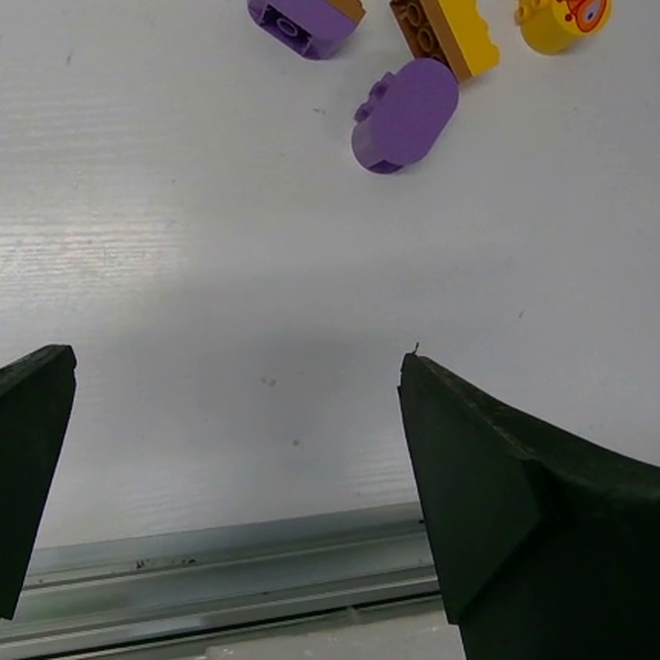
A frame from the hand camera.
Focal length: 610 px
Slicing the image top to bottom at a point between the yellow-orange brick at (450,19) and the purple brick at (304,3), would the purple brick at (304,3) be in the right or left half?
left
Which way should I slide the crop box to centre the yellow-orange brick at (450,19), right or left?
right
